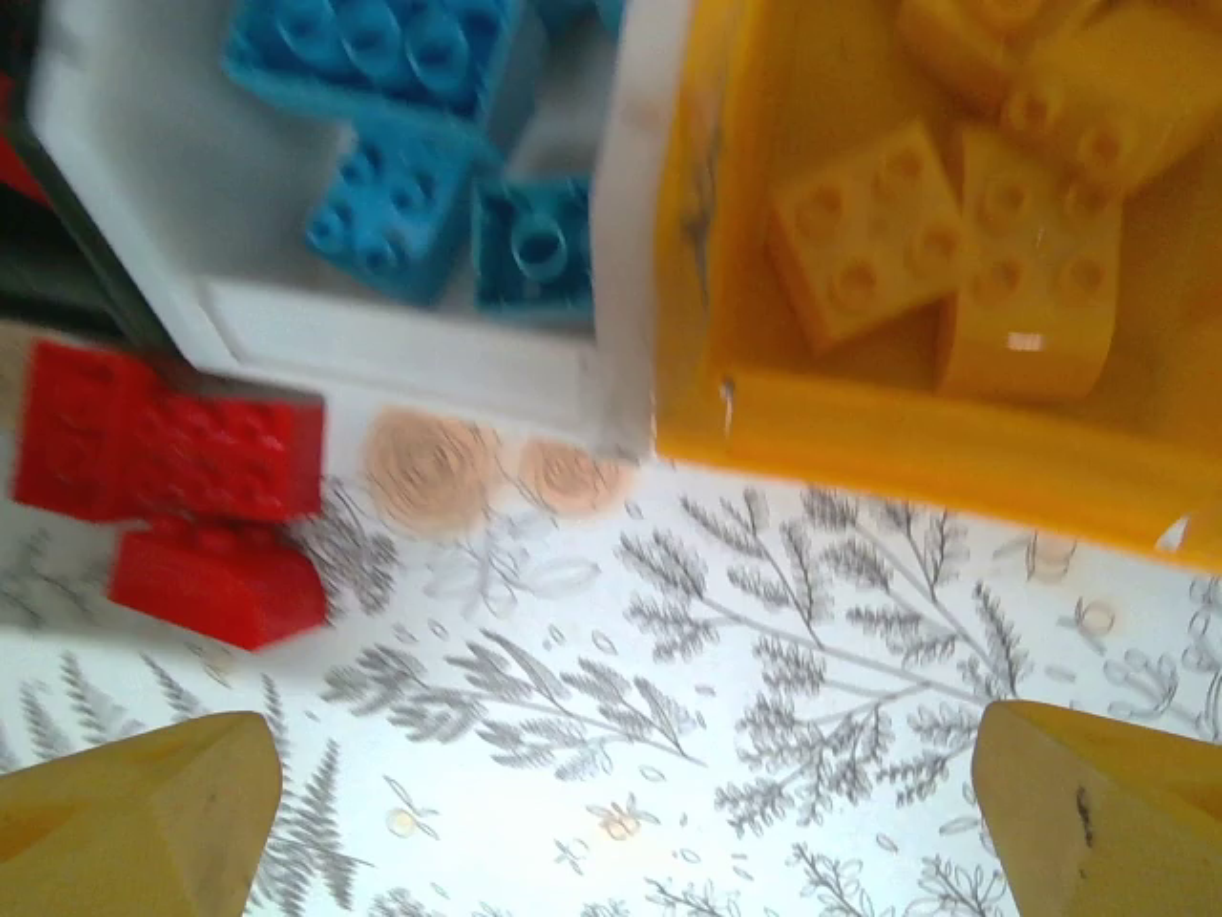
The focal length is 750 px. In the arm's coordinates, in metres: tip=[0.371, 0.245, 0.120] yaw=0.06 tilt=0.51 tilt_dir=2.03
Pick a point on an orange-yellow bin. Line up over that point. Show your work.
Orange-yellow bin: pixel (804, 52)
Where the gripper would land: (708, 605)
Error right in the image: about 0.029 m
Error up in the image: about 0.135 m
Image right, in the arm's axes = (cos(yaw), sin(yaw)) = (cos(0.06), sin(0.06)) = (0.998, 0.060)
Image up, in the arm's axes = (-sin(yaw), cos(yaw)) = (-0.060, 0.998)
Move = error right * image right + error up * image up = 0.029 * (0.998, 0.060) + 0.135 * (-0.060, 0.998) = (0.021, 0.136) m
Target = tip + move = (0.371, 0.245) + (0.021, 0.136) = (0.392, 0.381) m
Distance to move = sqrt(0.021^2 + 0.136^2) = 0.138 m
Lined up before the move (within 0.02 m)? 0.138 >= 0.02, so no
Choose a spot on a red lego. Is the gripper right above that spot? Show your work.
Red lego: pixel (239, 587)
Where the gripper would land: (708, 605)
Error right in the image: about -0.115 m
Error up in the image: about 0.008 m
Image right, in the arm's axes = (cos(yaw), sin(yaw)) = (cos(0.06), sin(0.06)) = (0.998, 0.060)
Image up, in the arm's axes = (-sin(yaw), cos(yaw)) = (-0.060, 0.998)
Move = error right * image right + error up * image up = -0.115 * (0.998, 0.060) + 0.008 * (-0.060, 0.998) = (-0.115, 0.001) m
Target = tip + move = (0.371, 0.245) + (-0.115, 0.001) = (0.256, 0.246) m
Distance to move = sqrt((-0.115)^2 + 0.001^2) = 0.115 m
Lined up (within 0.02 m)? 0.115 >= 0.02, so no
